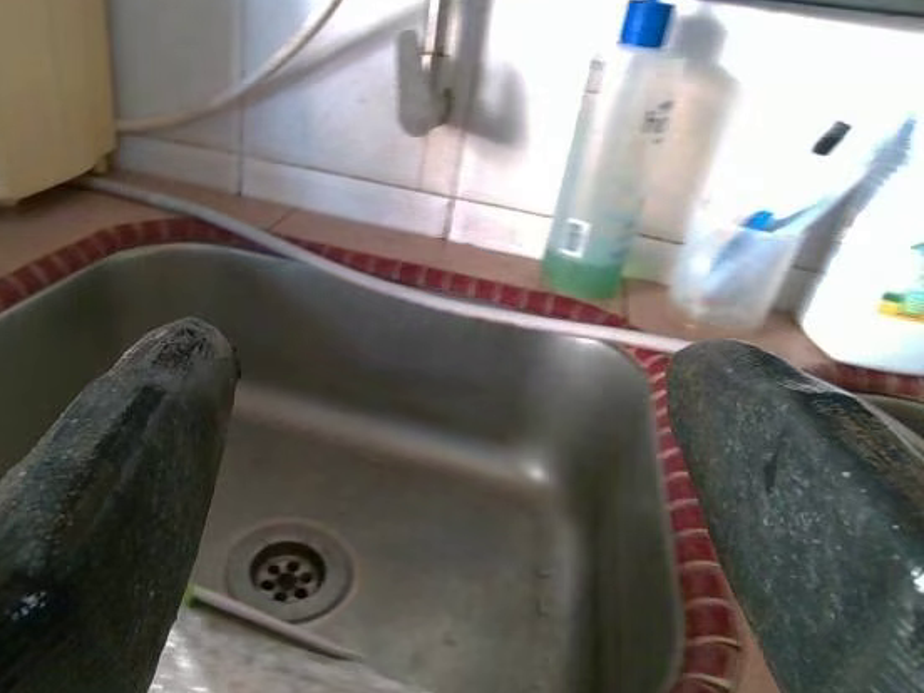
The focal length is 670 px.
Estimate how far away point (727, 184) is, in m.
0.51
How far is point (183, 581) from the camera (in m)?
0.08
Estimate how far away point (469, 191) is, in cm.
55.9
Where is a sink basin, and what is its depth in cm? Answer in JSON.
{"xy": [405, 409], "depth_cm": 54.6}
